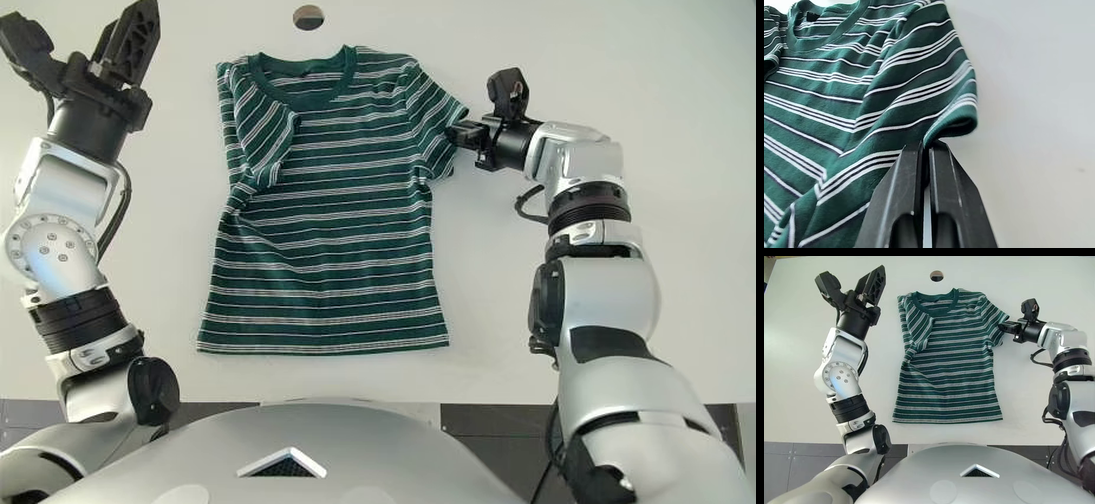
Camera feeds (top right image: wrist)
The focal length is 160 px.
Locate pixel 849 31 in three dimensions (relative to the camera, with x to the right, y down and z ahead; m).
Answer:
(-0.086, -0.111, 0.171)

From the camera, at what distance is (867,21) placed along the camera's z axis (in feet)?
0.55

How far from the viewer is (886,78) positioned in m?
0.12

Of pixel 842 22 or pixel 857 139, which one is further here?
pixel 842 22

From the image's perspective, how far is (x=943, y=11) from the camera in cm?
13.3

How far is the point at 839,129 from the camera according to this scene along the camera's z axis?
122 millimetres

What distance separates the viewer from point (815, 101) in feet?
0.47

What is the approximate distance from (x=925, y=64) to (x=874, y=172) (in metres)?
0.08

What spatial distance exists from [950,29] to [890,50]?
0.05 meters

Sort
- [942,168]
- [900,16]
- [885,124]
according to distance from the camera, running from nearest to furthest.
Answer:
[942,168], [885,124], [900,16]

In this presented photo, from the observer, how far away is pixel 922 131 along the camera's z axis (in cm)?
9.8

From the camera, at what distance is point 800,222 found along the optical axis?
8.1cm

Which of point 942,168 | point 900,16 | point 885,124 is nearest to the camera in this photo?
point 942,168

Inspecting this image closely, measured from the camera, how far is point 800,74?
0.17 metres

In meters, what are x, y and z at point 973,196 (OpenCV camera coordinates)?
(0.017, 0.024, 0.060)

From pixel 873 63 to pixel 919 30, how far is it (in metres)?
0.05

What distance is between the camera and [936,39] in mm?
124

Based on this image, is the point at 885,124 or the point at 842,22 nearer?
the point at 885,124

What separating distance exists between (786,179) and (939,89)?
0.429 ft

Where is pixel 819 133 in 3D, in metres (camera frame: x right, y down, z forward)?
(-0.087, 0.001, 0.126)

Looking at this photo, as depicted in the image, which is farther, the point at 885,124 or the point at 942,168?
the point at 885,124

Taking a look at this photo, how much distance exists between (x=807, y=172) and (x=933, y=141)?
97 millimetres

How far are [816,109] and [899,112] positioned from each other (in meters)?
0.09
